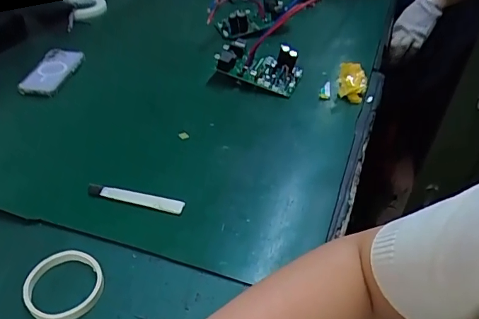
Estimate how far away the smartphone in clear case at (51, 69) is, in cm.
87.2
